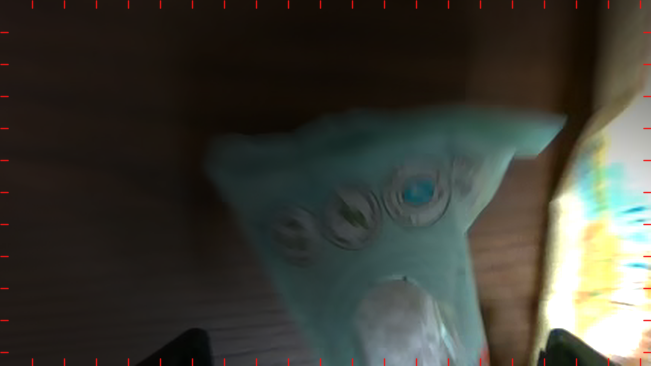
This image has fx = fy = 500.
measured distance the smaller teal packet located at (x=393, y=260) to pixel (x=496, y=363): 52 millimetres.
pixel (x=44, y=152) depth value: 119 millimetres.
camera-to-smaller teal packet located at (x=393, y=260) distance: 108 millimetres.
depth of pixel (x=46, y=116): 118 millimetres.
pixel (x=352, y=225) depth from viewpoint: 108 millimetres.
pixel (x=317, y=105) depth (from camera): 122 millimetres.
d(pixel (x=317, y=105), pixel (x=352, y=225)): 33 millimetres.
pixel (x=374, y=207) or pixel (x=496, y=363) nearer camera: Pixel (x=374, y=207).
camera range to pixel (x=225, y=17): 119 millimetres.
